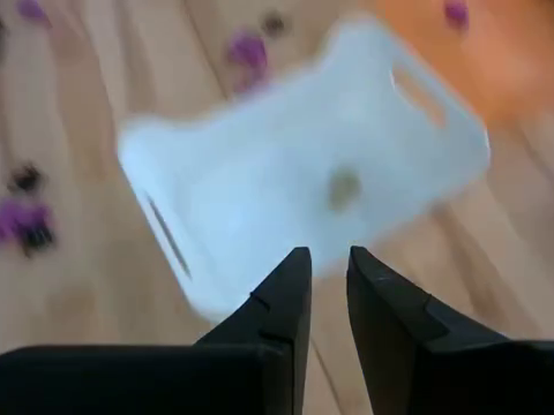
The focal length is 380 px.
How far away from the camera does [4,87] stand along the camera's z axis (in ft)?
1.193

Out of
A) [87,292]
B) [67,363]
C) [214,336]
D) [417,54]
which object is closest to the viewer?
[67,363]

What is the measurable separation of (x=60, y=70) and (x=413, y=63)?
1.059 feet

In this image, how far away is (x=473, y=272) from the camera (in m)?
0.261

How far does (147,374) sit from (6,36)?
48.0cm

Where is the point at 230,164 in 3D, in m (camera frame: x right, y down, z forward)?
(-0.037, -0.035, 0.307)

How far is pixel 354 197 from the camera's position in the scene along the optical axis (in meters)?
0.286

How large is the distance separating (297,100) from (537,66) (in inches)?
9.20

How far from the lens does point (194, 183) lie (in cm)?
30.2

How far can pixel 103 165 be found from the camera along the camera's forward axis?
319mm

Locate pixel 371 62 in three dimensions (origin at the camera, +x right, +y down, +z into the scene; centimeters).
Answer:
(7.0, -10.7, 27.3)

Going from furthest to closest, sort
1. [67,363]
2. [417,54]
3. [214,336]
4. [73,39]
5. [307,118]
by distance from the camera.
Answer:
[73,39]
[417,54]
[307,118]
[214,336]
[67,363]

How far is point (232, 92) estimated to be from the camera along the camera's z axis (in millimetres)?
342

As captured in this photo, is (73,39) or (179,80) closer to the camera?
(179,80)

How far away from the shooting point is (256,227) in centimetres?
28.4

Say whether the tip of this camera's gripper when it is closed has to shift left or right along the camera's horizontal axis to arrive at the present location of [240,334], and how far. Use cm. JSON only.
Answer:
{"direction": "left", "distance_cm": 2.3}

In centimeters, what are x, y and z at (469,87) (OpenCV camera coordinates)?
(17.3, -10.9, 32.7)

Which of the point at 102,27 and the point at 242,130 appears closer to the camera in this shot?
the point at 242,130

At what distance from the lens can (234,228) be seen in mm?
285

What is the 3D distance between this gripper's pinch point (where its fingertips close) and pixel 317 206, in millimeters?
180

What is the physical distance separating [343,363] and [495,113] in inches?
9.64

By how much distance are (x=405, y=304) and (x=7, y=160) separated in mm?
364

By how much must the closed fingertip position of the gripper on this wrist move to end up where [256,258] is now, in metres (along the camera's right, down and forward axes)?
(-0.031, 0.019, 0.166)

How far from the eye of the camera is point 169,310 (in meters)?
0.266

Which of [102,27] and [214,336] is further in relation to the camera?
[102,27]

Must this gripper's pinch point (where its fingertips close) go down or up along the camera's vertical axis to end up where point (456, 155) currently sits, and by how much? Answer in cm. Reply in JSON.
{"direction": "up", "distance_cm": 5.3}

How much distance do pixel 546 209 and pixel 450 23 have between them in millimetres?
205
